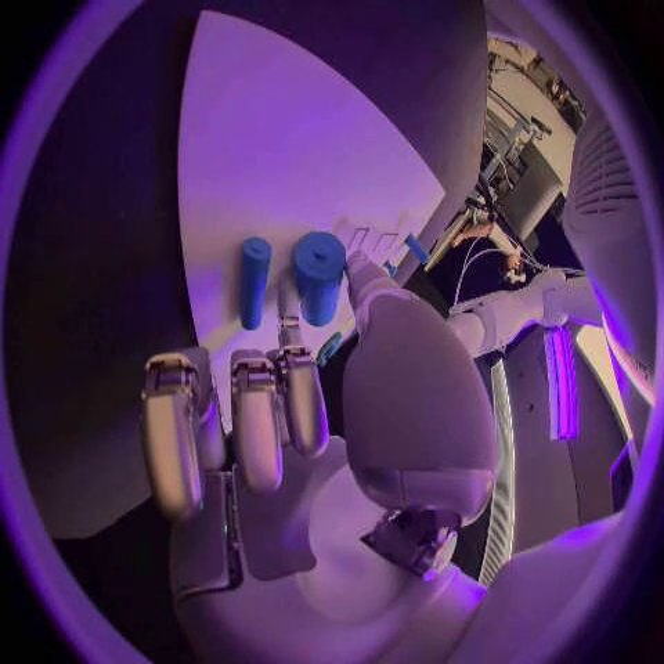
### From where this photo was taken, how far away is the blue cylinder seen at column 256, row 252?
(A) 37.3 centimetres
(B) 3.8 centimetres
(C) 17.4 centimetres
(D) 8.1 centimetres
(D) 8.1 centimetres

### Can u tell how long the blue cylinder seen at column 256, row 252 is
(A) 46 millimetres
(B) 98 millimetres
(A) 46 millimetres

